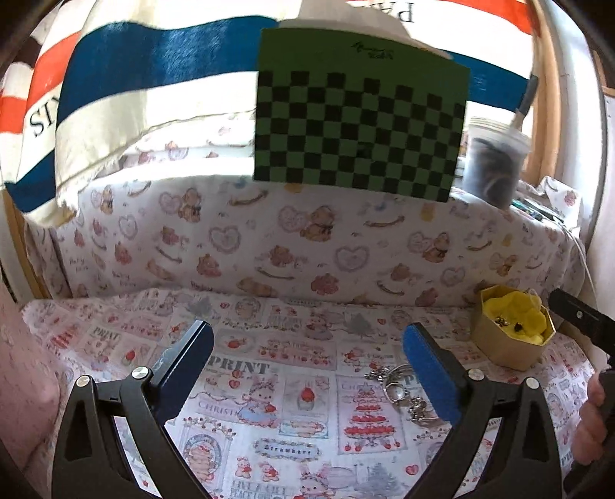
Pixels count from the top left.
point (304, 98) camera depth: 14.5 cm.
closer to viewer point (433, 370) vs point (187, 80): Point (433, 370).
front-most of point (210, 147), point (482, 254): Point (482, 254).
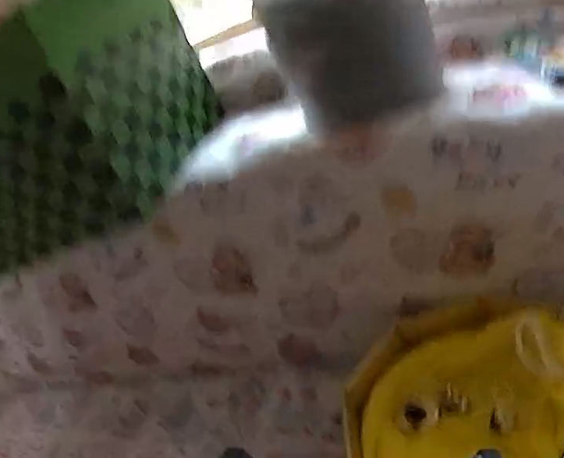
point (530, 399) camera depth: 19.4 cm.
closer to viewer point (378, 123) vs point (240, 118): Point (378, 123).
front-most of point (99, 348), point (423, 454): Point (423, 454).
